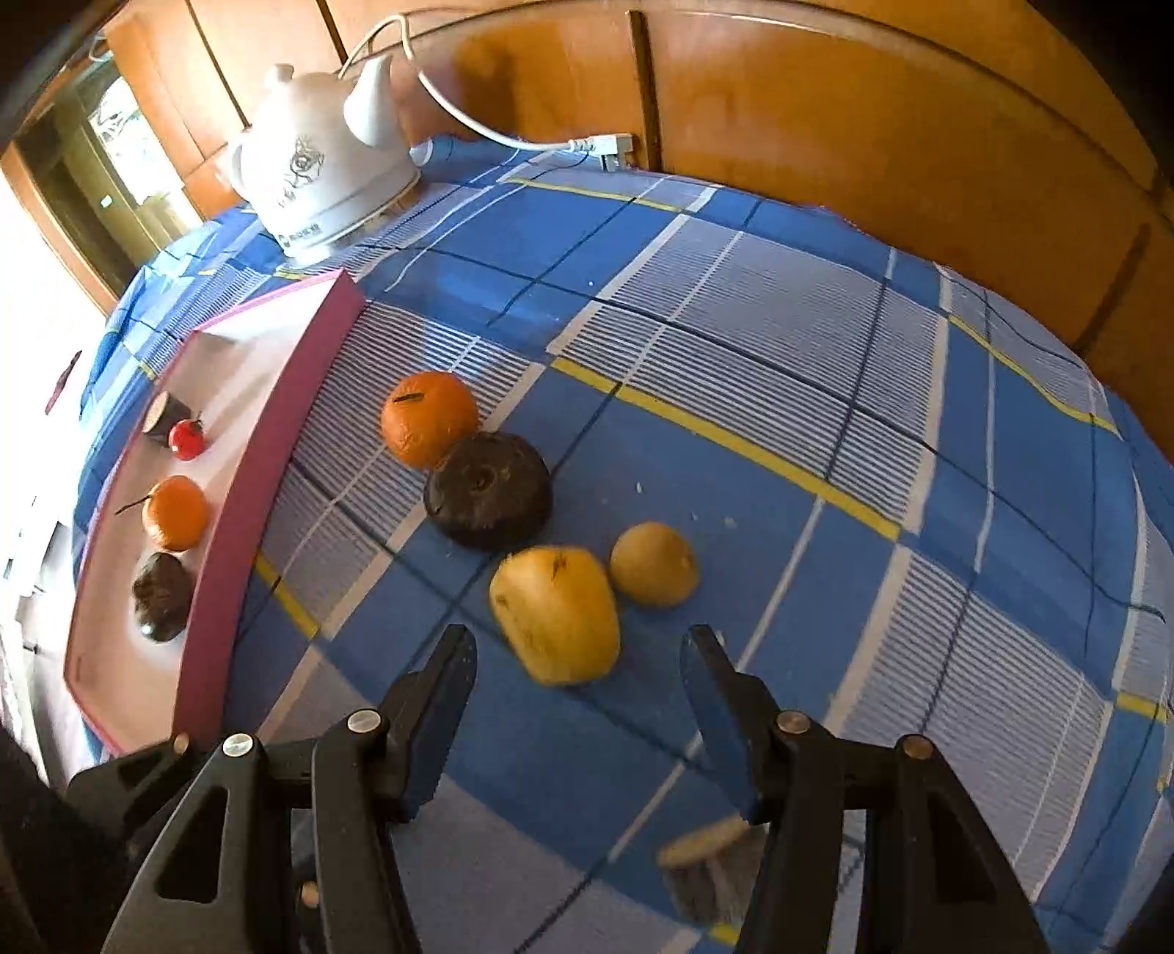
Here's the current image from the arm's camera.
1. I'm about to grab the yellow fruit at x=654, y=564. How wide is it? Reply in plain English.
1.1 in
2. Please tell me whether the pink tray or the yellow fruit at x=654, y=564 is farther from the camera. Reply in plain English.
The more distant is the pink tray.
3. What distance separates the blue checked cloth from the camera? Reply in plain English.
The camera is 5.6 in from the blue checked cloth.
